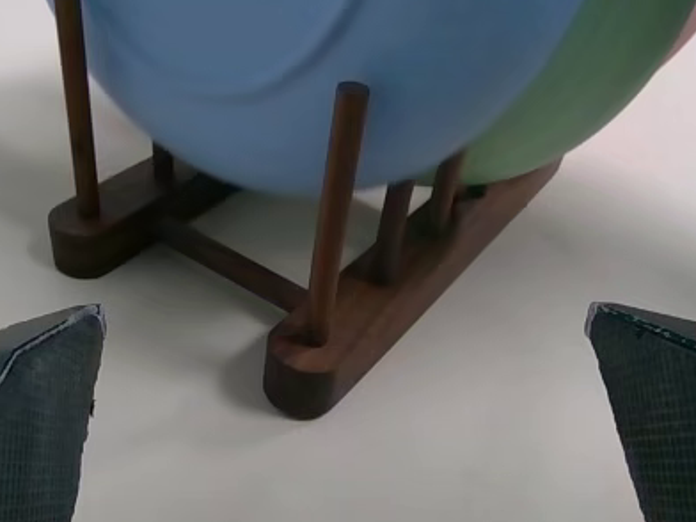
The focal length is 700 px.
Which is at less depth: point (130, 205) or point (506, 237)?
point (130, 205)
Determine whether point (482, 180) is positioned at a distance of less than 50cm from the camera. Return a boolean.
true
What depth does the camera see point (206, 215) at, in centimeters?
27.5cm
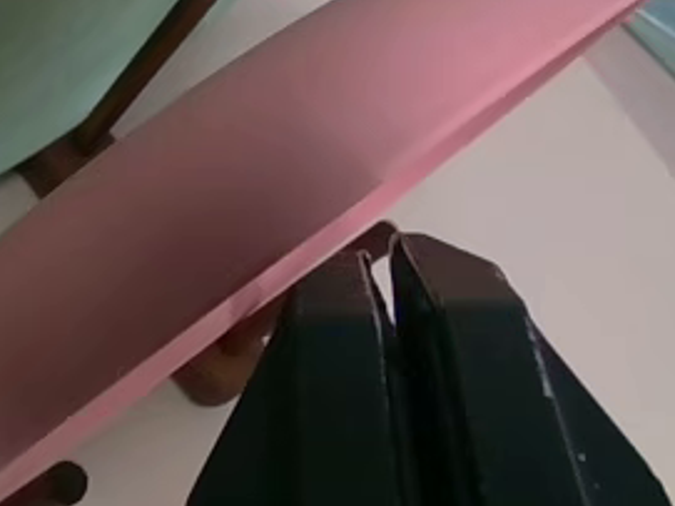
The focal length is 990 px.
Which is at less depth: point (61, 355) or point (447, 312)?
point (447, 312)
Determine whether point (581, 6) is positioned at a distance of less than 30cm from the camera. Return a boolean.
true
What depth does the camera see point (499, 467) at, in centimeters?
6.4cm
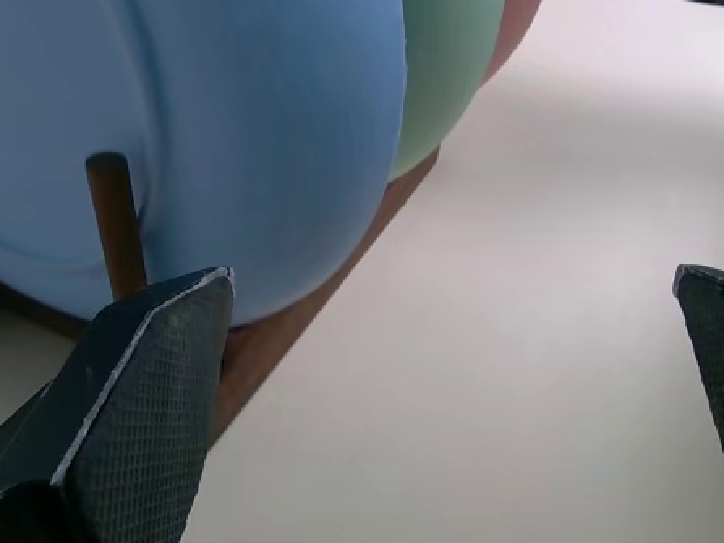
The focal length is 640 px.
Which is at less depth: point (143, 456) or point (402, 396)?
point (143, 456)
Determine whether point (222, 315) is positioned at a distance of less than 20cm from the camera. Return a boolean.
true
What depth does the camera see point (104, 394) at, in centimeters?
6.3cm
